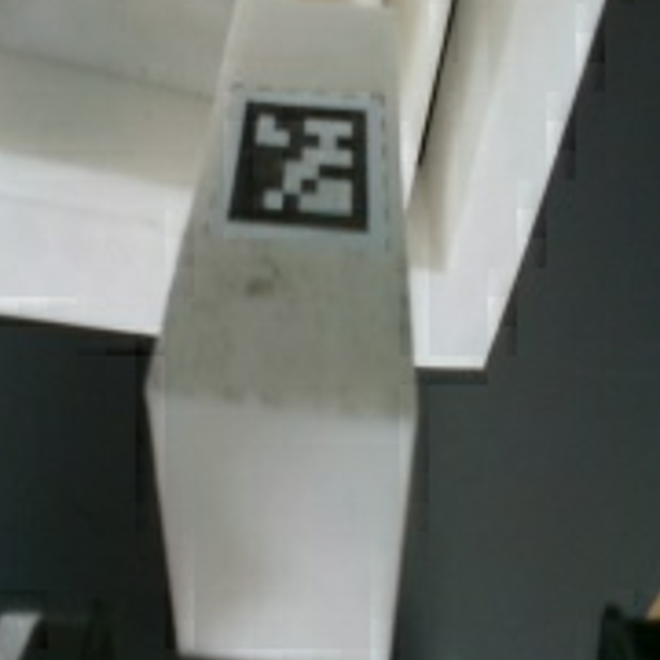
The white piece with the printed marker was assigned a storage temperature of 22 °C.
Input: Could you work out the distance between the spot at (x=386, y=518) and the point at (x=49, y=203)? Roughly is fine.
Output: approximately 4 inches
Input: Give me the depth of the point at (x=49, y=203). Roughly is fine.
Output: approximately 5 inches
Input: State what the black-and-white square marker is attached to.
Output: The marker is on the upper part of a white, angular piece.
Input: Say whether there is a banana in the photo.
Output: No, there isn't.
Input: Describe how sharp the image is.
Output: The image is rather blurry, with blocky compression artifacts.
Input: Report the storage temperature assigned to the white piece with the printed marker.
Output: Its assigned storage temperature is 22 °C.
